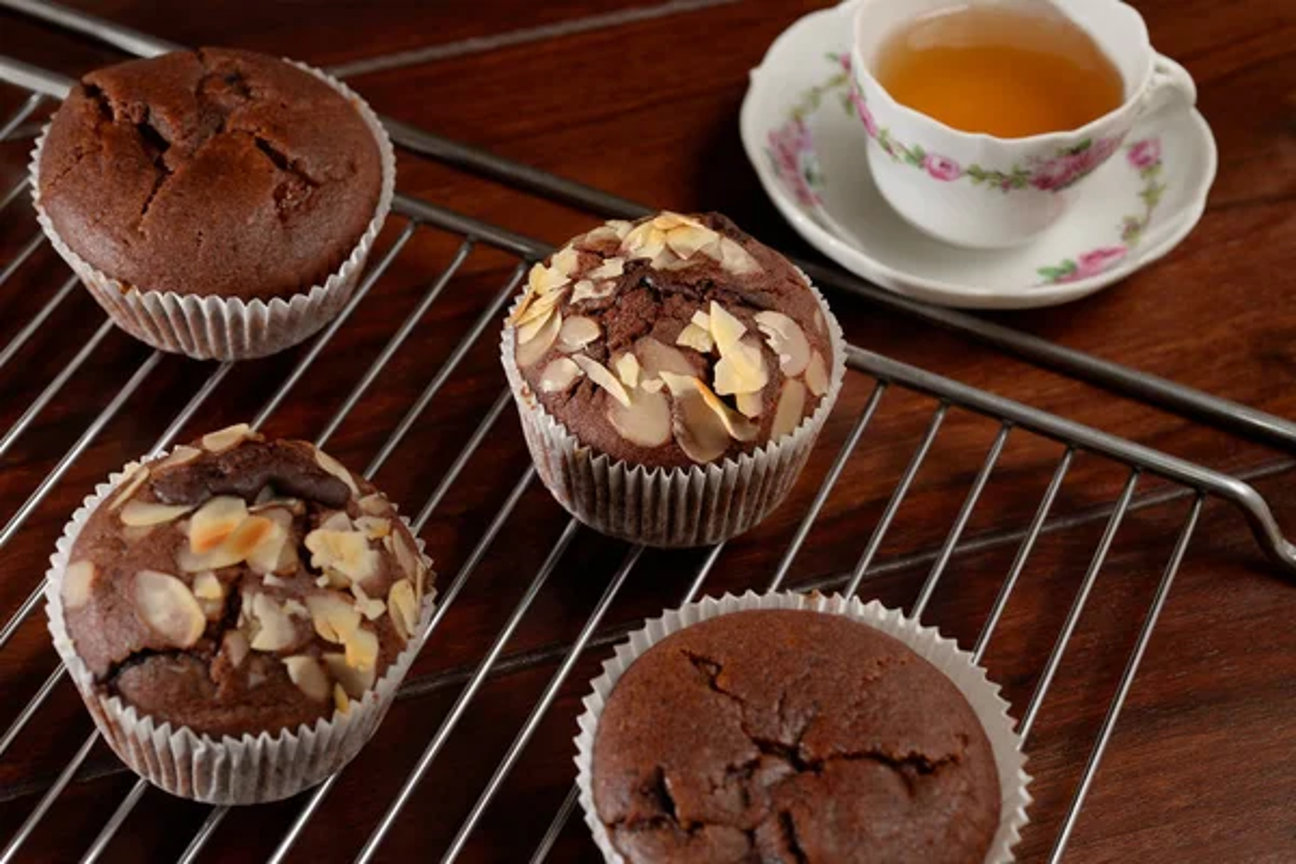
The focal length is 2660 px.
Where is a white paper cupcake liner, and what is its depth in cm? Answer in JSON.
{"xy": [206, 752], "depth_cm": 47.8}
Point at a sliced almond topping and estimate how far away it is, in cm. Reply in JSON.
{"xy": [169, 608], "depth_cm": 48.1}
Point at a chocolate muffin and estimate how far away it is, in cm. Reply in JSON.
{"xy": [243, 586], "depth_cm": 48.5}
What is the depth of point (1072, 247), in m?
0.614
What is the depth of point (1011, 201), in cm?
58.8
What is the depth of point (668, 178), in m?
0.629
